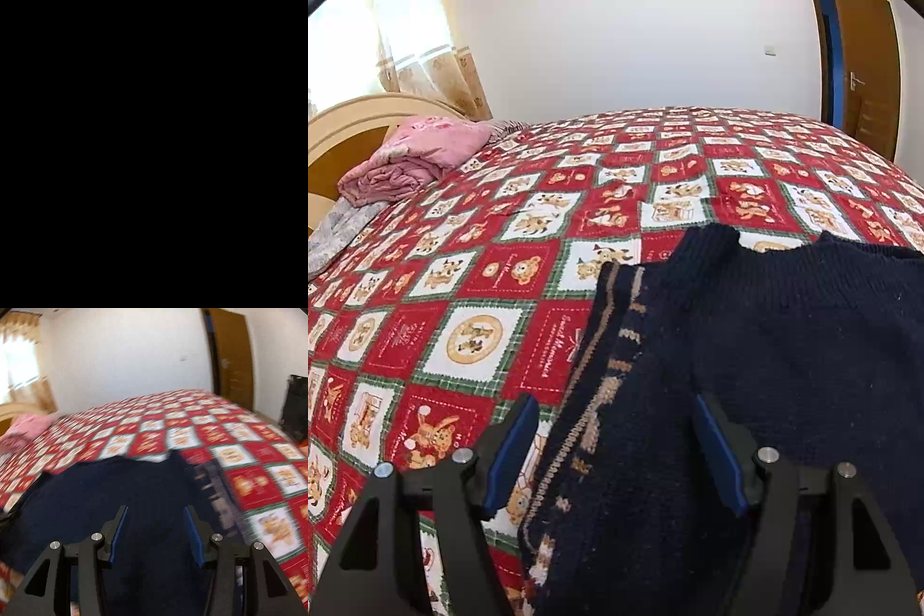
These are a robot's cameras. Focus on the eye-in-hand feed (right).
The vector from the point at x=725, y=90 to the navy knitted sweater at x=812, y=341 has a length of 228.7 centimetres.
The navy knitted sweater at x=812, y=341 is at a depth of 13.8 centimetres.
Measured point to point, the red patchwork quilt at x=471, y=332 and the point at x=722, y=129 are 77.7 centimetres apart.
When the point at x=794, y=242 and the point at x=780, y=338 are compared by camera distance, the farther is the point at x=794, y=242.
